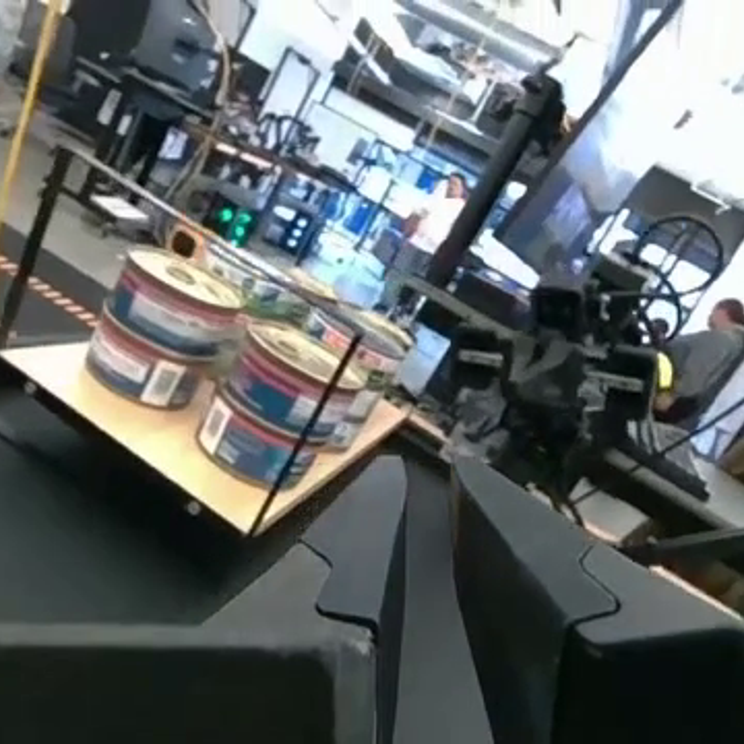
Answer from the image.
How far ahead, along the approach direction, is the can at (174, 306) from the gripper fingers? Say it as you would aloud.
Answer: thirty-one centimetres
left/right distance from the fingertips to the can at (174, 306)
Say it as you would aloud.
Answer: left thirteen centimetres
